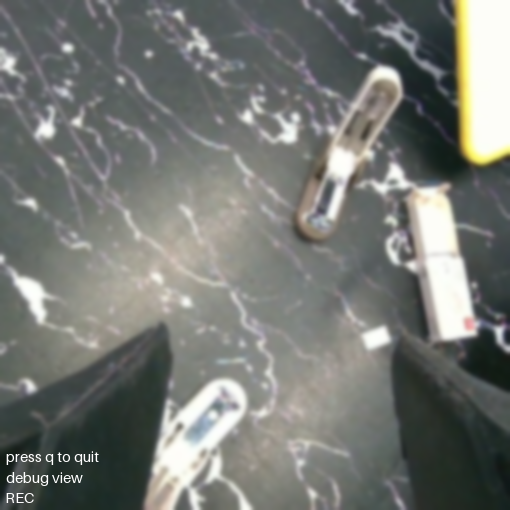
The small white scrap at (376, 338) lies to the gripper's right.
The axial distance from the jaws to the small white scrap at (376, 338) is 0.12 meters.
